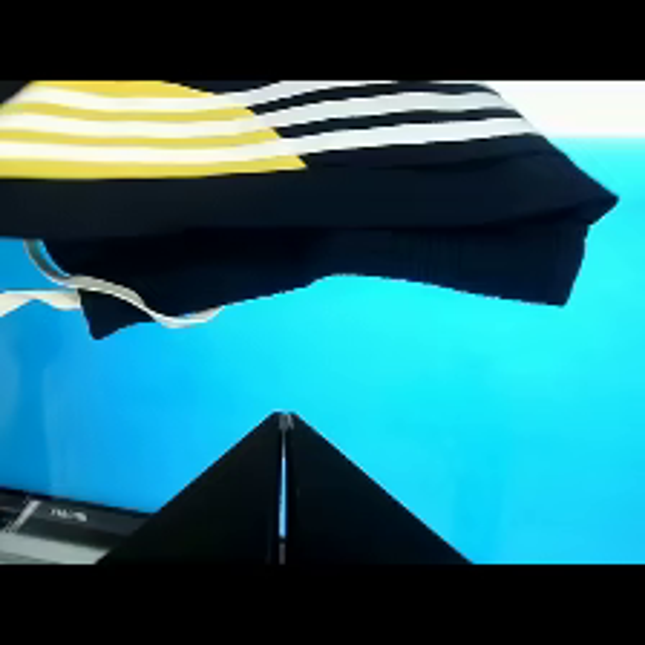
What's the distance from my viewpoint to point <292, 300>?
45.7cm
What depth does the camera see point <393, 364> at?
44.4cm
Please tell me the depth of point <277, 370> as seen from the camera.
46.2cm
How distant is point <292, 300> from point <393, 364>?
8.2cm
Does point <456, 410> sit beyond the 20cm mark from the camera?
Yes
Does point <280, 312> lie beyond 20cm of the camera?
Yes
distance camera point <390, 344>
44.3cm
